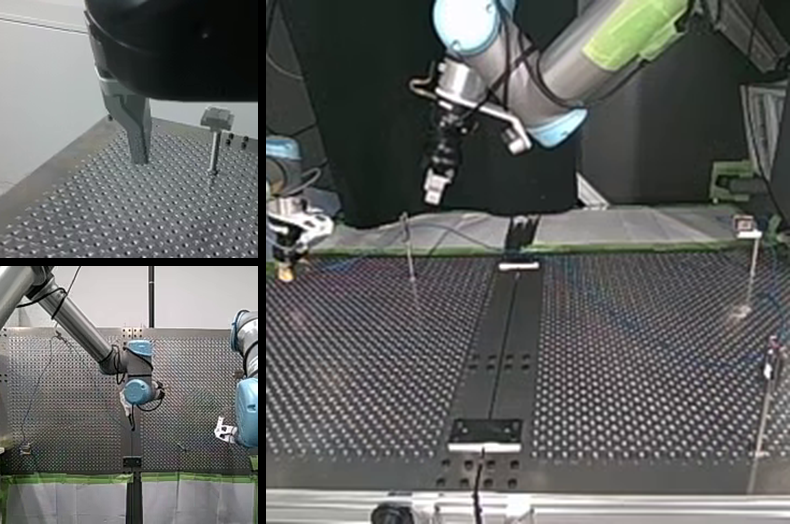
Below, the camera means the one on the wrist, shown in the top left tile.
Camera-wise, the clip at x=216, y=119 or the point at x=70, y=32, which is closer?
The closer one is the clip at x=216, y=119.

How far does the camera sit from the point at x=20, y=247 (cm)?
It's roughly 52.1 centimetres from the lens.

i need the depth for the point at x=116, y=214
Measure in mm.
About 578 millimetres.

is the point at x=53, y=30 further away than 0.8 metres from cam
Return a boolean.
true

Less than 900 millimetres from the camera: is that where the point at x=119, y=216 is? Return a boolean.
true

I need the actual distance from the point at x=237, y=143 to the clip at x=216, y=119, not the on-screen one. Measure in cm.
Just about 20.6 centimetres.

